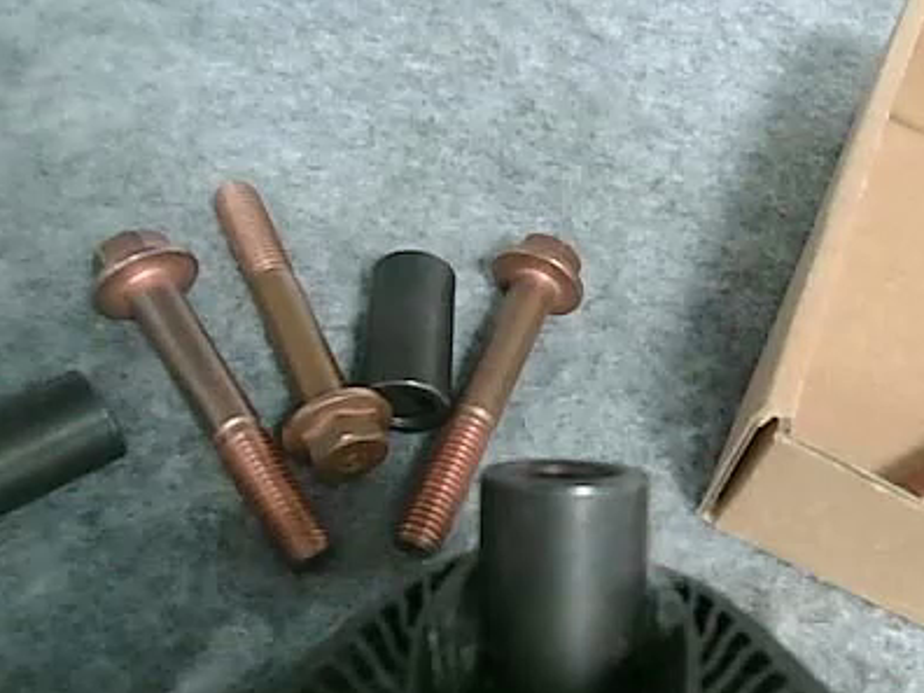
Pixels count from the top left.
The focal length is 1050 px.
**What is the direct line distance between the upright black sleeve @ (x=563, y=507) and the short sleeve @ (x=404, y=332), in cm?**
They're about 9.8 cm apart.

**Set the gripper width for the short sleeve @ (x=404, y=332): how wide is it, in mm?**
Something like 19 mm.

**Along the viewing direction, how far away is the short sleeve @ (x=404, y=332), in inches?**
Looks like 7.9 in.

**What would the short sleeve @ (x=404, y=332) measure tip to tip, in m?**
It's 0.037 m long.

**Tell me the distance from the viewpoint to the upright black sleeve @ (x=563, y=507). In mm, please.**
It's about 113 mm away.

